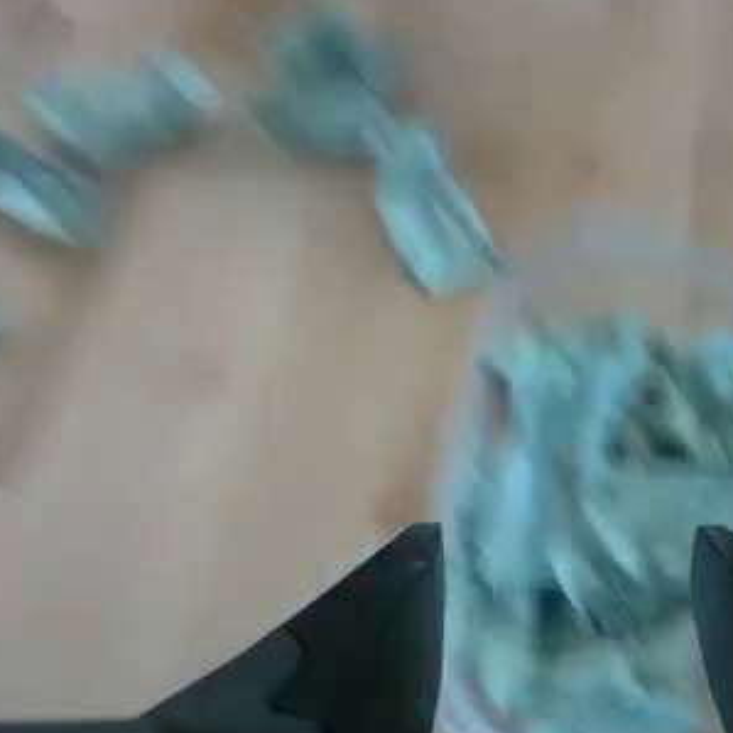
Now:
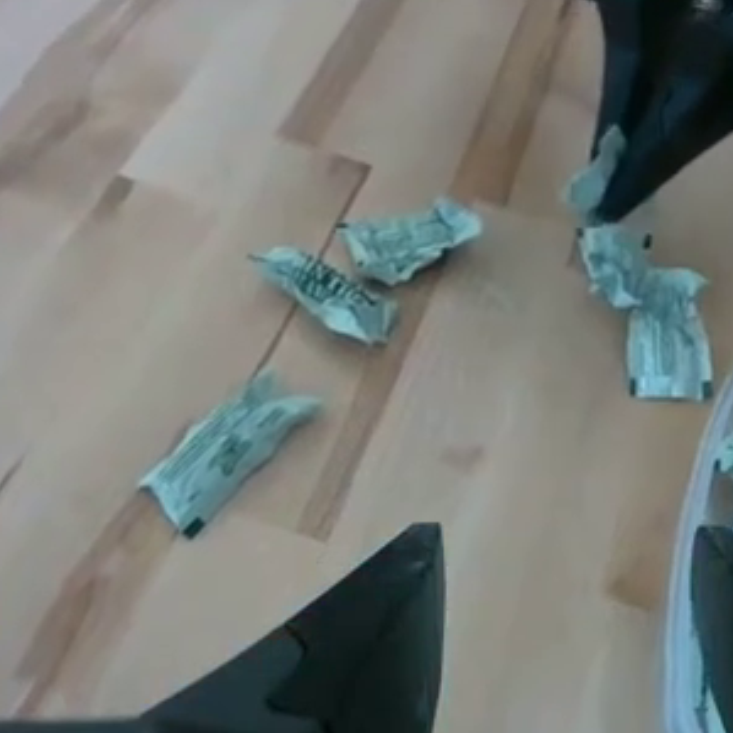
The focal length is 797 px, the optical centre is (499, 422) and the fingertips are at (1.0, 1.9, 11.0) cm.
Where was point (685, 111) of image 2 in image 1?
out of view
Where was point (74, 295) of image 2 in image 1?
out of view
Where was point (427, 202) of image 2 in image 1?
[141, 50]
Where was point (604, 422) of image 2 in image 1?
[369, 321]
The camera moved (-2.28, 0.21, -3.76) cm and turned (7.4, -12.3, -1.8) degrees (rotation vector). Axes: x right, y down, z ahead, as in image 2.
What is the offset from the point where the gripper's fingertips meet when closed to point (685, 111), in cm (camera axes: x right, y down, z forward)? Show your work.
Match in image 1: out of view, so can't triangulate
Depth ≈ 26.7 cm
Right of the camera = (x − centre x) × depth ÷ focal length = (685 − 499) × 26.7 ÷ 797 = 6.2 cm
Down from the camera = (y − centre y) × depth ÷ focal length = (111 − 422) × 26.7 ÷ 797 = -10.4 cm
From the fingertips = (right, down, depth) − fingertips = (6.2, -10.4, 26.7) − (1.0, 1.9, 11.0) = (5.2, -12.3, 15.7) cm
If I closed now, would that point be between the fingertips? no
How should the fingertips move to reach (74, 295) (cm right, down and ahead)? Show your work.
Match in image 1: out of view, so can't triangulate
Depth ≈ 27.5 cm
Right of the camera = (x − centre x) × depth ÷ focal length = (74 − 499) × 27.5 ÷ 797 = -14.7 cm
Down from the camera = (y − centre y) × depth ÷ focal length = (295 − 422) × 27.5 ÷ 797 = -4.4 cm
From the fingertips = (right, down, depth) − fingertips = (-14.7, -4.4, 27.5) − (1.0, 1.9, 11.0) = (-15.7, -6.3, 16.5) cm
If I closed now, would that point be between the fingertips? no
